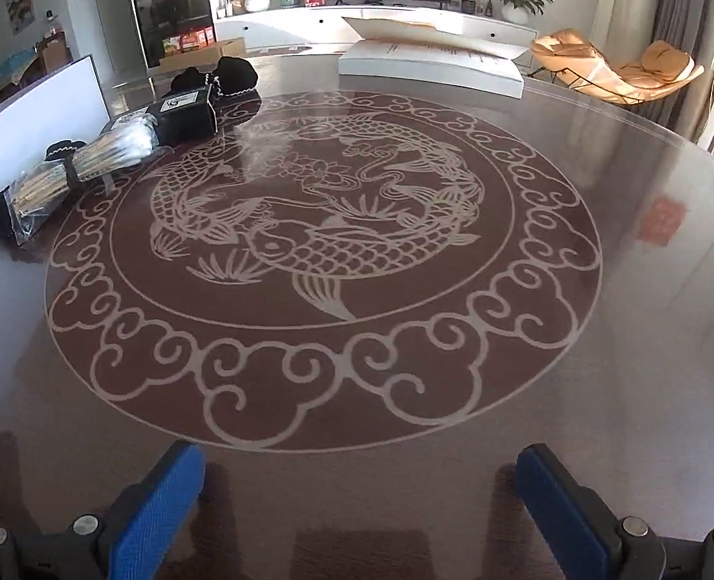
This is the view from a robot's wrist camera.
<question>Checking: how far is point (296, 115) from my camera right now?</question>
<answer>11.6 inches.</answer>
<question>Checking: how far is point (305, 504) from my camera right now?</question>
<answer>4.0 inches.</answer>
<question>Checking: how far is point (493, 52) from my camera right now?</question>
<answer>15.3 inches.</answer>
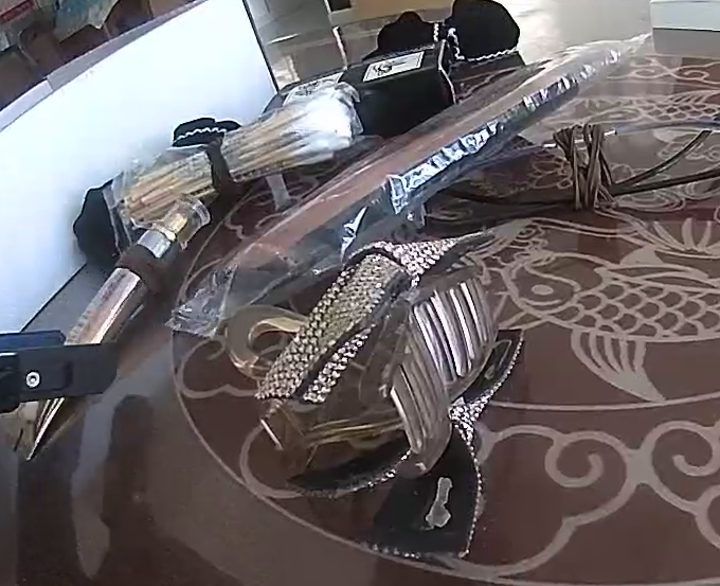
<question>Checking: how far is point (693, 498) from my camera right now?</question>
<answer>4.9 inches.</answer>
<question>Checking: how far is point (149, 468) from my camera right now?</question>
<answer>8.0 inches.</answer>
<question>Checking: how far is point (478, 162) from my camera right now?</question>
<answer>9.1 inches.</answer>
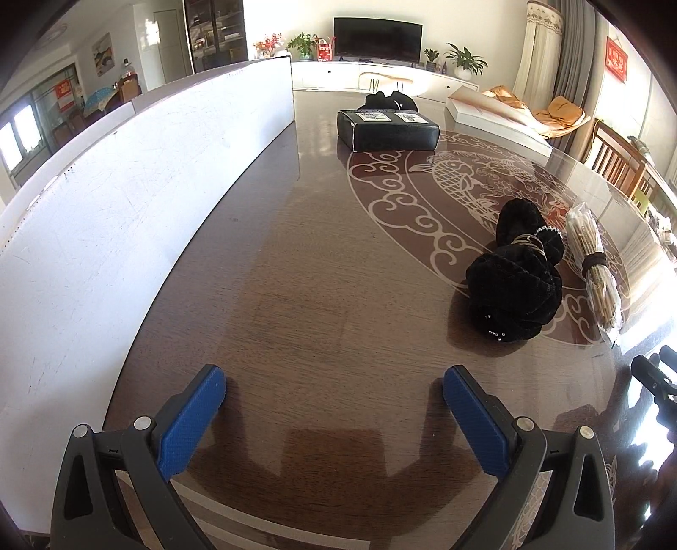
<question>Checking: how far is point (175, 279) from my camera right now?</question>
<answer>5.9 inches.</answer>
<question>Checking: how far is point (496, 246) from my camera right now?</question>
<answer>6.5 inches.</answer>
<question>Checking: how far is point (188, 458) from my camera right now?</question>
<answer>2.6 inches.</answer>
